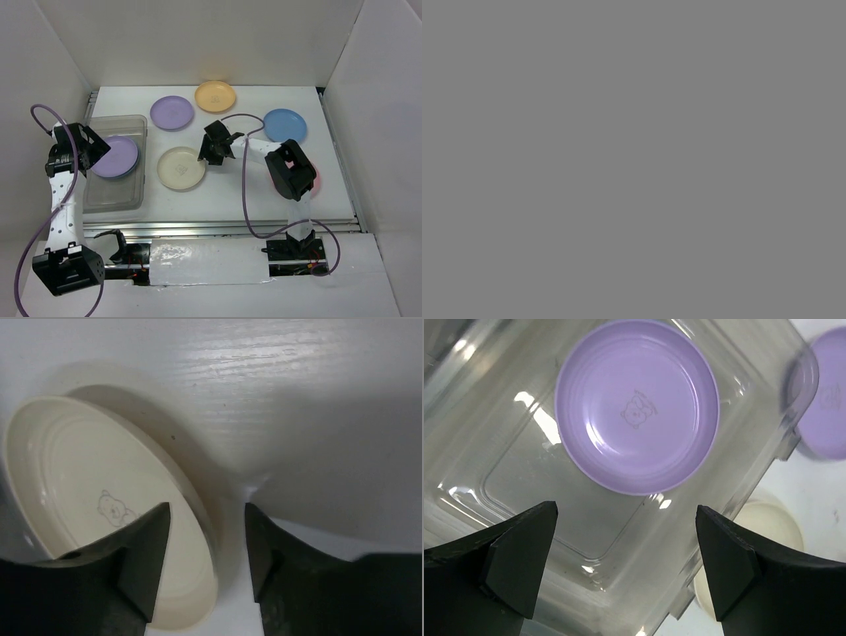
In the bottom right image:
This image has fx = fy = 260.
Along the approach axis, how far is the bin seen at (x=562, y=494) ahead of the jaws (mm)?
approximately 108 millimeters
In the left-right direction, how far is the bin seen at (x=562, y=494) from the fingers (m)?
left 0.084 meters
